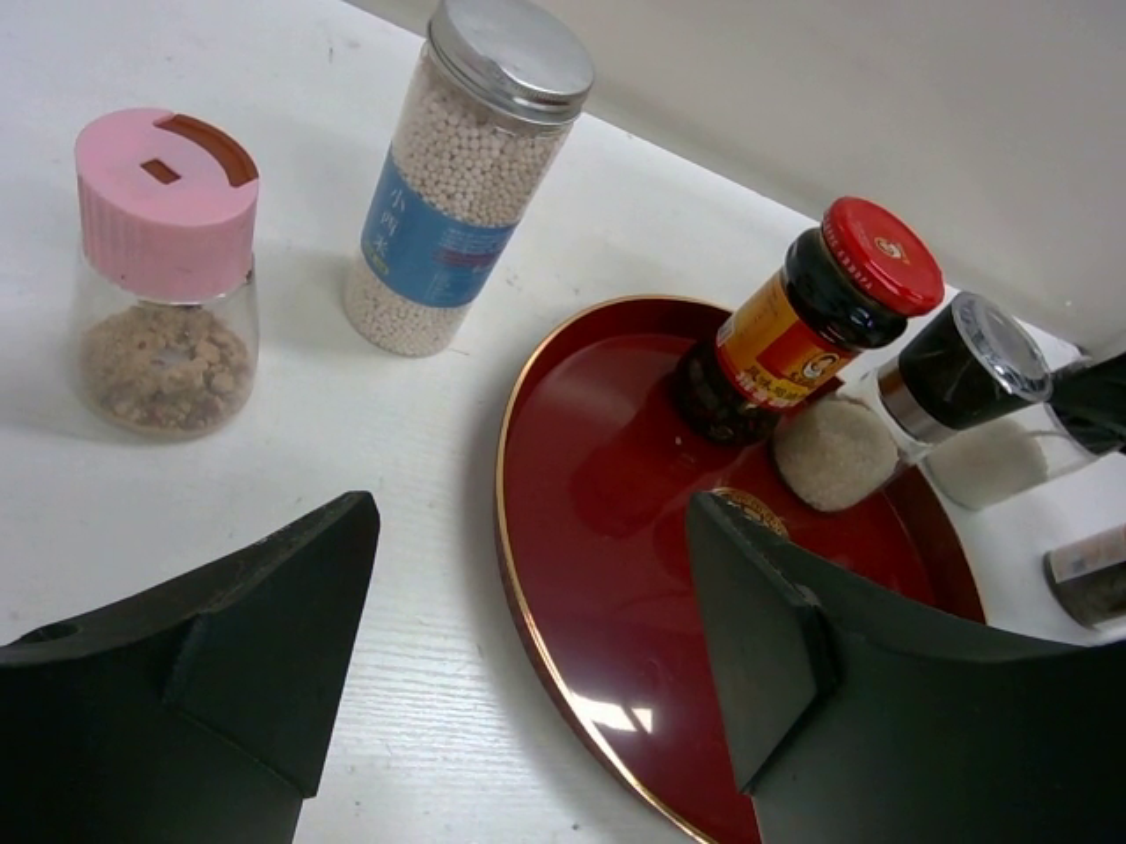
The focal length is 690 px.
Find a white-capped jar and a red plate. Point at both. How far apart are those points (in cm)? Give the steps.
White-capped jar: pixel (502, 80), depth ≈ 21.9 cm
Red plate: pixel (600, 465), depth ≈ 34.6 cm
Gap across the image ≈ 13.6 cm
Depth gap = 34.6 − 21.9 = 12.7 cm
Distance = √(gap across the image² + depth gap²) = √(13.6² + 12.7²) = 18.6 cm
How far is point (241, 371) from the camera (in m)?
0.257
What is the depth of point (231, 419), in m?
0.272
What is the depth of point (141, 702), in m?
0.067
